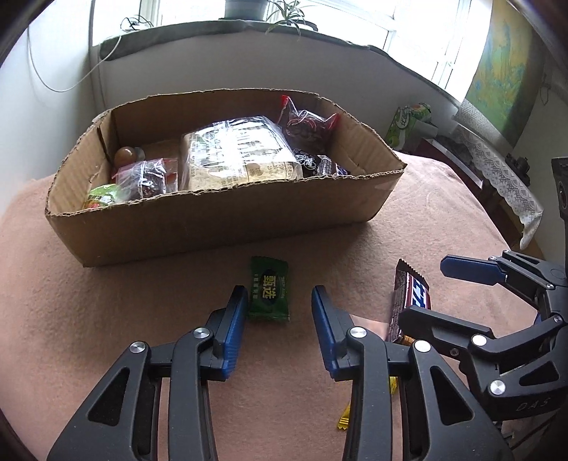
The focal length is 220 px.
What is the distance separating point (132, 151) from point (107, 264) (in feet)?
0.401

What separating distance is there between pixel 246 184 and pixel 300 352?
0.318 feet

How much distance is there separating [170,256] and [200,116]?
16.6cm

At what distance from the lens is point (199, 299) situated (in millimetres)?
125

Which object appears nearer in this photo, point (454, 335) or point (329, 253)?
point (454, 335)

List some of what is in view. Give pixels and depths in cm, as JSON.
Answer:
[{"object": "pink blanket", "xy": [107, 337], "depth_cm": 9.3}, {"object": "cardboard box", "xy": [213, 227], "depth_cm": 12.3}, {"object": "green candy", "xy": [269, 293], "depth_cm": 13.2}]

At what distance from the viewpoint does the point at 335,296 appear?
0.142 meters

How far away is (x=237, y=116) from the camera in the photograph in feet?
0.737

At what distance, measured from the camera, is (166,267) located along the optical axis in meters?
0.133

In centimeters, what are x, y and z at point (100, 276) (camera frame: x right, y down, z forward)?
(-12.9, 2.9, 11.6)

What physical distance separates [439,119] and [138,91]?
1293mm

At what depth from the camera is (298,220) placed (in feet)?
0.484

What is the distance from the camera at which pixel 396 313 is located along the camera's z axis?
12.8cm

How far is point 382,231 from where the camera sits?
191mm

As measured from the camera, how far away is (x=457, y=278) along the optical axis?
0.131 metres

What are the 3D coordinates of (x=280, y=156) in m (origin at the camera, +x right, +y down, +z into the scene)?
(0.000, -0.055, 0.143)

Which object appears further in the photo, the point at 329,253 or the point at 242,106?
the point at 242,106

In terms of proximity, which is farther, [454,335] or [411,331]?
[411,331]
